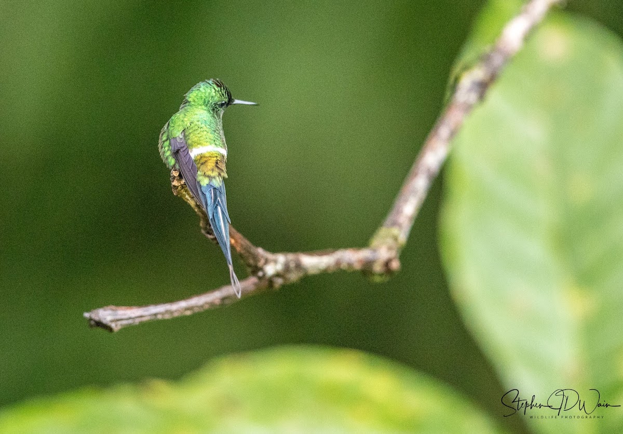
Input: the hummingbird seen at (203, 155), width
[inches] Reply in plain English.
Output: Somewhere near 0.9 in.
